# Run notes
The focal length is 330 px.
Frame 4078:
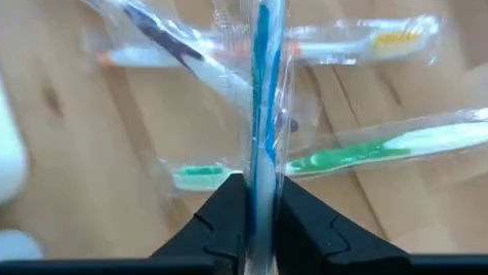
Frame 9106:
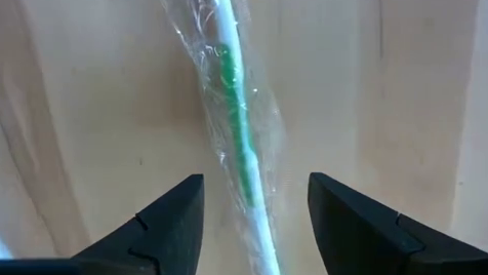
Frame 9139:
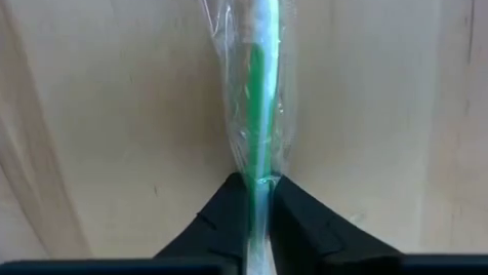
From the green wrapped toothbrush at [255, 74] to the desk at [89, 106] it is 0.051 m.
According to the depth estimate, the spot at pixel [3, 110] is 0.100 m from the camera.
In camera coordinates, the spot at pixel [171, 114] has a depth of 0.101 m.
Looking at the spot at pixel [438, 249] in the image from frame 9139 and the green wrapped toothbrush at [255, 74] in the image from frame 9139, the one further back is the spot at pixel [438, 249] in the image from frame 9139.
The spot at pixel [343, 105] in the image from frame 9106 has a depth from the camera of 0.135 m.
